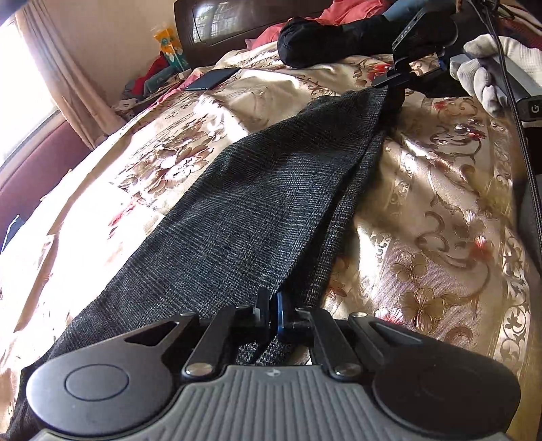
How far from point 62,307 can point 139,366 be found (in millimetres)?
274

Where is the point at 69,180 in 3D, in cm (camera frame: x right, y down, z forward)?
(-69.9, -18.8, 65.0)

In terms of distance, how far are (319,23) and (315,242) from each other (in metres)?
0.55

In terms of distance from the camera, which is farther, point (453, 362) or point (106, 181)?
point (106, 181)

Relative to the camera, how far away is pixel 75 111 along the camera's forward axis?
1272 millimetres

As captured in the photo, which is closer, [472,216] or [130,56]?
[472,216]

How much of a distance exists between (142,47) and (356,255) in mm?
2205

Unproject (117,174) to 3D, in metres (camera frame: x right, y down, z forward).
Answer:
(-0.298, -0.117, 0.412)

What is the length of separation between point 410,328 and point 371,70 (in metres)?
0.45

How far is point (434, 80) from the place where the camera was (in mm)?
192

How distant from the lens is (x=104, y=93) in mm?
1445

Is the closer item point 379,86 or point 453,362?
point 453,362

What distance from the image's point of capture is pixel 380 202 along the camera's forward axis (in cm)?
18.7

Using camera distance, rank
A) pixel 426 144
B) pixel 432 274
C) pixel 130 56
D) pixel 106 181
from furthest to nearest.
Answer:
pixel 130 56, pixel 106 181, pixel 426 144, pixel 432 274

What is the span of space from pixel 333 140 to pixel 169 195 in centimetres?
19.7

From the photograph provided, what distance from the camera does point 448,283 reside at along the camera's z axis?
0.13 meters

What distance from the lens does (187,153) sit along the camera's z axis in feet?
1.17

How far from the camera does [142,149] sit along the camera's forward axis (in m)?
0.45

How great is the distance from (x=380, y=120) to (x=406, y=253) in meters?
0.18

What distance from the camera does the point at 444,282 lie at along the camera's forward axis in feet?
0.42

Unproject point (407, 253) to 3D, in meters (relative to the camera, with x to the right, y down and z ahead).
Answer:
(0.088, 0.012, 0.147)

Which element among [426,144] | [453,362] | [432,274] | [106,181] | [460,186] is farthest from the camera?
[106,181]

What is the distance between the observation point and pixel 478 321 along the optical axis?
108mm
